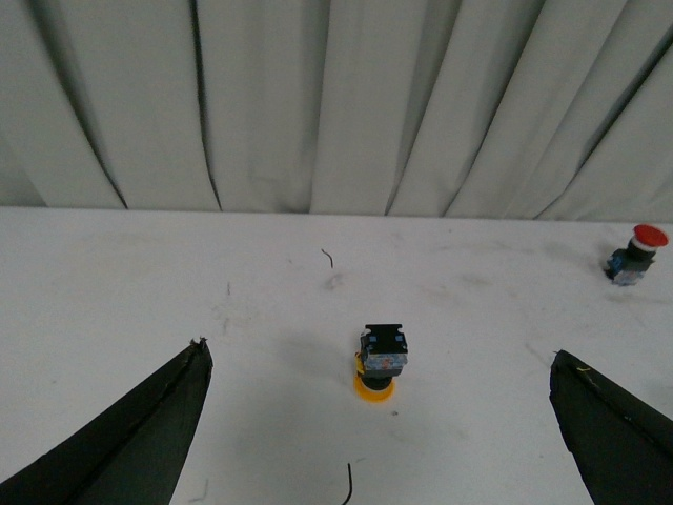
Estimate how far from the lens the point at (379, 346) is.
339 millimetres
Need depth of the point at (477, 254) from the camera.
553 millimetres
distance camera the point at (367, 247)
541 millimetres
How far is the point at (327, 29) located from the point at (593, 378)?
400 millimetres
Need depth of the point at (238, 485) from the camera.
324 millimetres
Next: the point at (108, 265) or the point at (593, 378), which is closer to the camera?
The point at (593, 378)
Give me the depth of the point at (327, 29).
398 millimetres
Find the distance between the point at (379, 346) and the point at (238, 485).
154 millimetres
